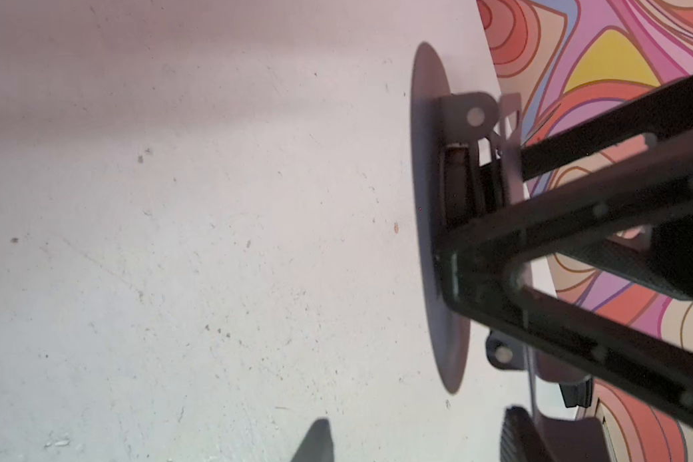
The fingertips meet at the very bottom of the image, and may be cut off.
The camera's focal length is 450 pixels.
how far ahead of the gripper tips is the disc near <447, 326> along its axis 1.5 cm from the fingertips.
